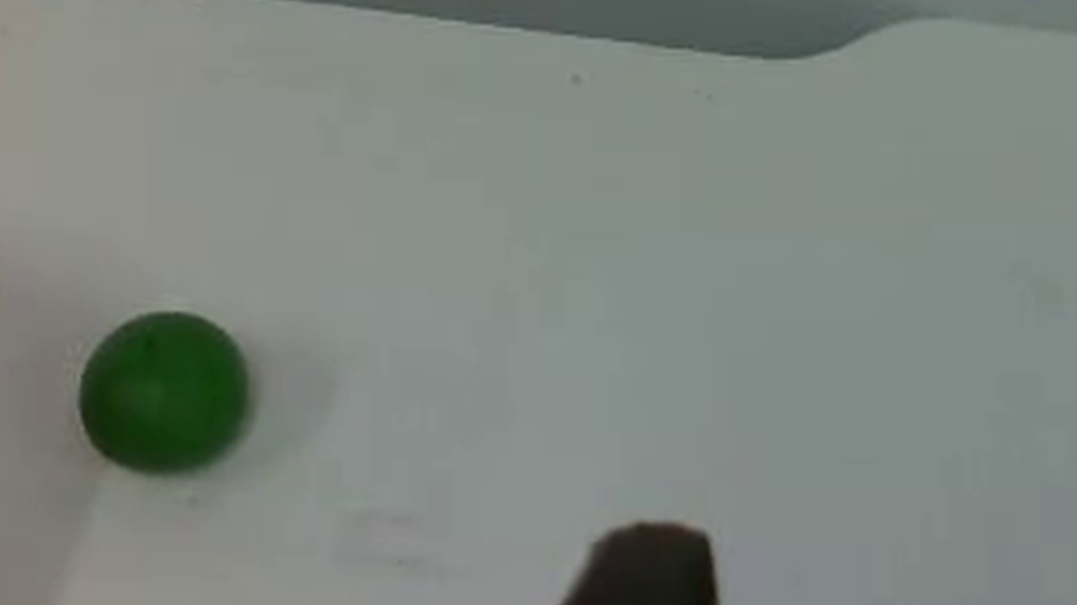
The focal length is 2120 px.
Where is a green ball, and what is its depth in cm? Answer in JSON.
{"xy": [166, 386], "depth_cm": 57.6}
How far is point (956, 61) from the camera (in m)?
0.722
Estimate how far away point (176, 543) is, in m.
0.584
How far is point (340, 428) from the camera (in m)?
0.612
